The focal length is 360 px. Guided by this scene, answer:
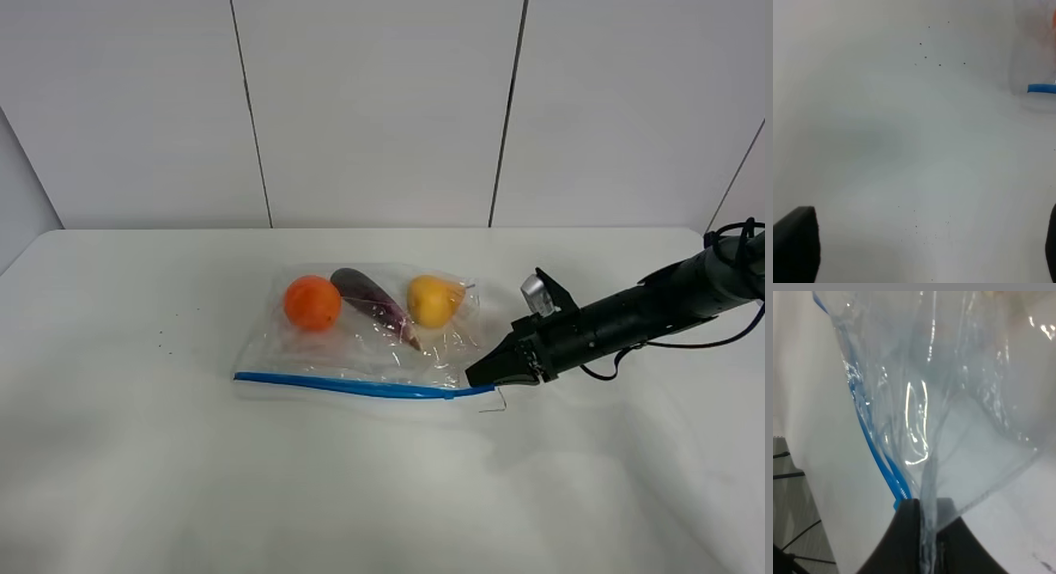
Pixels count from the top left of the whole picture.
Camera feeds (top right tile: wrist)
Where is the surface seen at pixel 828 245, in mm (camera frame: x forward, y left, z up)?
(358, 85, -103)

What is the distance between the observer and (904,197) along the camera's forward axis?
386 mm

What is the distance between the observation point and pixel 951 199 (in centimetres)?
38.4

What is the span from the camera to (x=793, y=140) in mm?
430

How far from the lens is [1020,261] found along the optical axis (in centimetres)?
34.8

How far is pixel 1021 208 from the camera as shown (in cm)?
37.8

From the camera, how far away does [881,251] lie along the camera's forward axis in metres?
0.354

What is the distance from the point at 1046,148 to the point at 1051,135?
0.072 ft

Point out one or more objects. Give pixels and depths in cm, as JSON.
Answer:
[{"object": "tabletop", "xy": [879, 147], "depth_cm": 42.4}]

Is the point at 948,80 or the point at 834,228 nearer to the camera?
the point at 834,228

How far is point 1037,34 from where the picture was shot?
1.718ft

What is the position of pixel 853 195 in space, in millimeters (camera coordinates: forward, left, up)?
(388, 66, -59)

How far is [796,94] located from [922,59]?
6.77 inches

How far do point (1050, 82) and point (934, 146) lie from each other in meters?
0.188

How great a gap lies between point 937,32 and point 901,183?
0.246 m

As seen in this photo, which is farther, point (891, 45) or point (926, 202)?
point (891, 45)

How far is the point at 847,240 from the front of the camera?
1.185 ft
